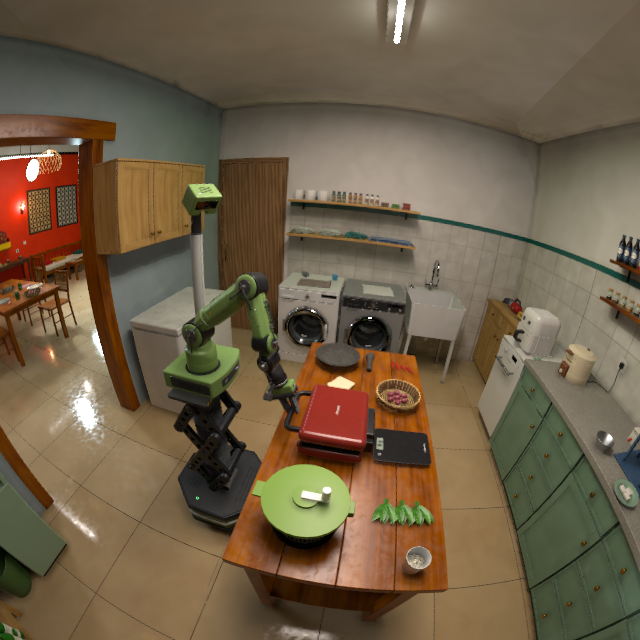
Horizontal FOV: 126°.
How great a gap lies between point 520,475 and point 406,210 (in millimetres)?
2411

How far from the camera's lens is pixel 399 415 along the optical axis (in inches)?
46.37

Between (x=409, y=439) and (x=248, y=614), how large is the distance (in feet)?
4.017

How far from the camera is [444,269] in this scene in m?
2.991

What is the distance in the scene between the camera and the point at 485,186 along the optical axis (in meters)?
2.549

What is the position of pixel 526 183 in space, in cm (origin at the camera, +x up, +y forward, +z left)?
(151.3, 241.6, -228.9)

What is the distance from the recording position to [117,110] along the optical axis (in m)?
1.329

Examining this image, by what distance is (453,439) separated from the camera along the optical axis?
84.30 inches

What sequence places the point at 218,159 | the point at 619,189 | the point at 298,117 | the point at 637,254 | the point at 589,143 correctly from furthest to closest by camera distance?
the point at 218,159 > the point at 298,117 > the point at 589,143 > the point at 619,189 > the point at 637,254

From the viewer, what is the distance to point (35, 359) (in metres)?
2.444

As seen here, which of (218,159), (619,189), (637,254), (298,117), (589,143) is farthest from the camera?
(218,159)

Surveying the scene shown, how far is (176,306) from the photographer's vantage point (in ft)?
7.089

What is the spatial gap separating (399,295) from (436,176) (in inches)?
52.76

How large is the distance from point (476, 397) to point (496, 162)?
8.296 ft

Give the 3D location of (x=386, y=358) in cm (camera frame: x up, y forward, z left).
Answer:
(-21.8, 161.6, -37.7)

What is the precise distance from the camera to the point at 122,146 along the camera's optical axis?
1.518 metres

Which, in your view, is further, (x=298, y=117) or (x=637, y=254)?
(x=298, y=117)

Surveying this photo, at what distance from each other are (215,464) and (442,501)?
1481 millimetres

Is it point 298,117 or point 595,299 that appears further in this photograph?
point 298,117

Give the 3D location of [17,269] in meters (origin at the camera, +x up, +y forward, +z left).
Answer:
(1.286, 4.463, 7.704)

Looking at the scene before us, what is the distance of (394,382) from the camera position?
1.341 metres

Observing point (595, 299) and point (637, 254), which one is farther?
point (595, 299)

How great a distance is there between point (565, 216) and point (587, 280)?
0.719m
